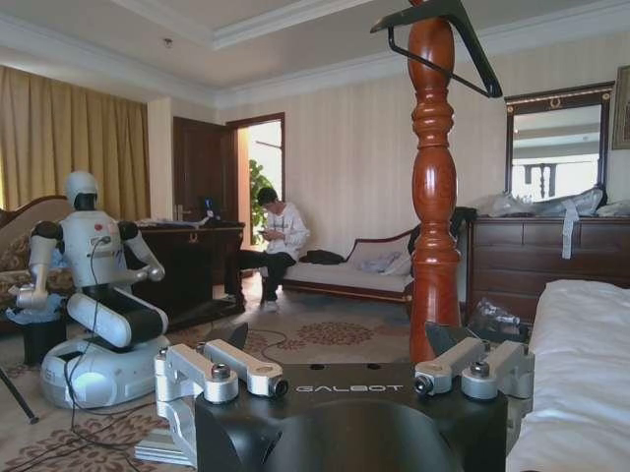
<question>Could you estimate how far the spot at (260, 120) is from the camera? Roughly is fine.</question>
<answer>16 ft</answer>
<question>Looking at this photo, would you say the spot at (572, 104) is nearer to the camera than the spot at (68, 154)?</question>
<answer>yes</answer>
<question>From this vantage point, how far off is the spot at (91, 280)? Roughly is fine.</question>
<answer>6 ft</answer>
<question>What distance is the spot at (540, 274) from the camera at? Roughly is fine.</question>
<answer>9 ft</answer>
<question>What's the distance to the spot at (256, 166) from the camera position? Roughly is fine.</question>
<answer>17 ft</answer>
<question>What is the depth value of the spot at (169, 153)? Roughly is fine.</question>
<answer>15 ft</answer>
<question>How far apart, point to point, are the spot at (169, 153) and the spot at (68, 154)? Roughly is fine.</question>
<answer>4 ft</answer>
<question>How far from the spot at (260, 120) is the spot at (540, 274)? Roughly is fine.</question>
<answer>11 ft</answer>
